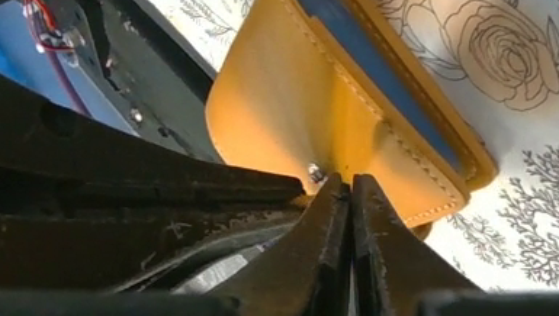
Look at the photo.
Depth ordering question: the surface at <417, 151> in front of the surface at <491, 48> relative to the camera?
Nope

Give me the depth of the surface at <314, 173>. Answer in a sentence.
The surface at <314, 173> lies at roughly 18 cm from the camera.

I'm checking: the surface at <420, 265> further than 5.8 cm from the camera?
Yep

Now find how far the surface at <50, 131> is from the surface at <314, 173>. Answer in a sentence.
The segment joining the surface at <314, 173> and the surface at <50, 131> has a length of 8 cm.

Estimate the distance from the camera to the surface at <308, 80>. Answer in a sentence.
From the viewpoint of this photo, the surface at <308, 80> is 16 cm away.

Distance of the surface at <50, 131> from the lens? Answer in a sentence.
The camera sees the surface at <50, 131> at a depth of 13 cm.

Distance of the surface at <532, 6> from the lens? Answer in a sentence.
The surface at <532, 6> lies at roughly 11 cm from the camera.

